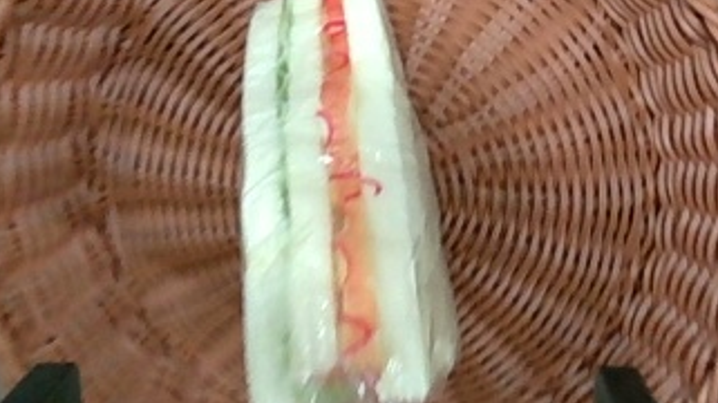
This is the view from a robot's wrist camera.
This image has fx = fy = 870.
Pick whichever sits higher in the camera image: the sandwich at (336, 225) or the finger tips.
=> the sandwich at (336, 225)
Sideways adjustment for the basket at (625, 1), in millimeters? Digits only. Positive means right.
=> 89
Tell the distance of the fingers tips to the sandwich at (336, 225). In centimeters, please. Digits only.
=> 8.1
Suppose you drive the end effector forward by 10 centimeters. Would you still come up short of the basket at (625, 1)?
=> yep
